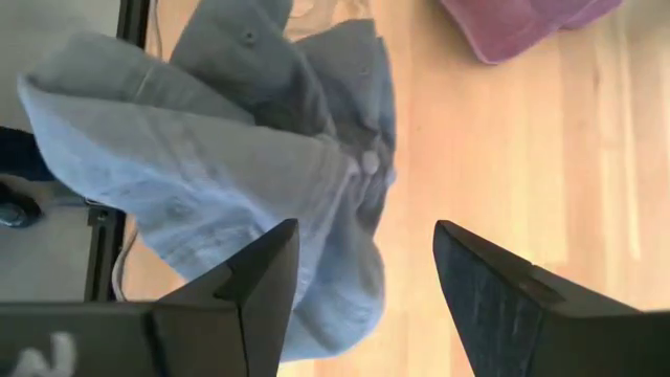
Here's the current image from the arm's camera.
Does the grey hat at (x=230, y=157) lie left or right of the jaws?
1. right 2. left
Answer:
2
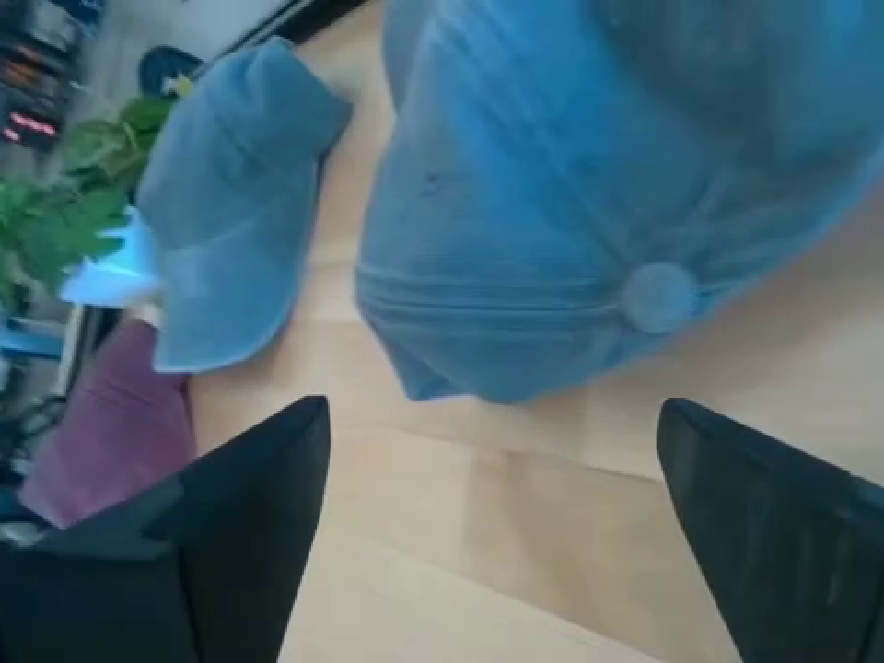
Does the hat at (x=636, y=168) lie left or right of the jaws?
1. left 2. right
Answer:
2
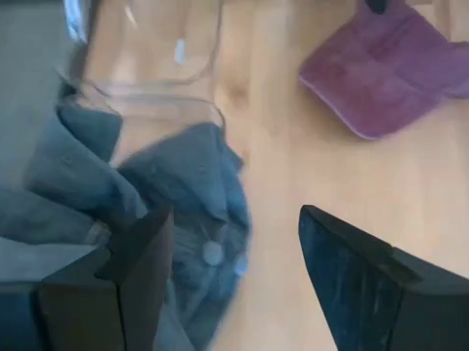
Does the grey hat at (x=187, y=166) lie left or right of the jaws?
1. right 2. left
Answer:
2
